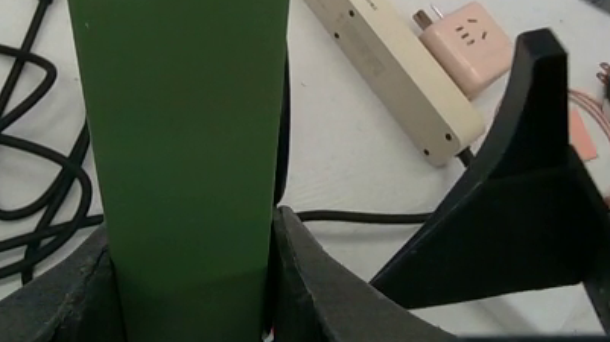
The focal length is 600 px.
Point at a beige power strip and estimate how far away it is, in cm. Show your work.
Position in the image: (355, 11)
Opposite edges: (343, 49), (393, 9)
Apparent span = sqrt((393 - 343)**2 + (49 - 9)**2) = 64 px
Real span ~ 4.9 cm
Depth = focal length * real span / apparent span = 600 * 4.9 / 64 = 45.9 cm
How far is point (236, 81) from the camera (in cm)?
8.5
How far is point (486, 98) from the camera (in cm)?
47.9
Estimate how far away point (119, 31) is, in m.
0.08
